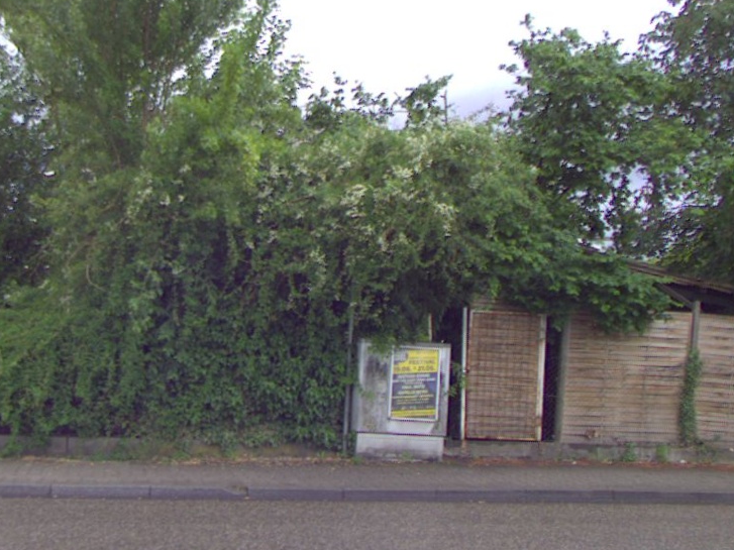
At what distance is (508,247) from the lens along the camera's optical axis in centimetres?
1225

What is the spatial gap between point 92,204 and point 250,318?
9.53ft

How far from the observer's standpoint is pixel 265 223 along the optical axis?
12.1 meters

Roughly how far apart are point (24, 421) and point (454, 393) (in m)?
6.90

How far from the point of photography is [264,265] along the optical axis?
12.0 m

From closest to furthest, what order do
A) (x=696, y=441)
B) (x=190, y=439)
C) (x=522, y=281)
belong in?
1. (x=190, y=439)
2. (x=522, y=281)
3. (x=696, y=441)

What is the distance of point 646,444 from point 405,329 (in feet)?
12.5

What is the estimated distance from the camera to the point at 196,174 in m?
11.9

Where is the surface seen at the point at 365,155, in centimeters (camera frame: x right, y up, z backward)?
(-4, 136, -1227)

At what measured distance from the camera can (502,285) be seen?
44.3 feet

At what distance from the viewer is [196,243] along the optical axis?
11.6m

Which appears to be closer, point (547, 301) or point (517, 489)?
point (517, 489)

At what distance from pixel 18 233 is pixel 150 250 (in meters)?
5.84

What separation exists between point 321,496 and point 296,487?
29cm

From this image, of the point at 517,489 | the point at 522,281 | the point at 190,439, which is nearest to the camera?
the point at 517,489

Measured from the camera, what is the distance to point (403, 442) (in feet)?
41.4

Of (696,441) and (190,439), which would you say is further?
(696,441)

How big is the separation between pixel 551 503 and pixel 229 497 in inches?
129

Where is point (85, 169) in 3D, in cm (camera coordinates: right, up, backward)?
(-353, 131, -1232)

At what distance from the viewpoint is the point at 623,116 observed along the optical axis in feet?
48.4

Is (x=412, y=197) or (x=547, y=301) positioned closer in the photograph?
(x=412, y=197)

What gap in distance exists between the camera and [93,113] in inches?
475

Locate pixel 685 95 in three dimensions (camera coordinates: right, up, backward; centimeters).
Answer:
(464, 257, -1658)
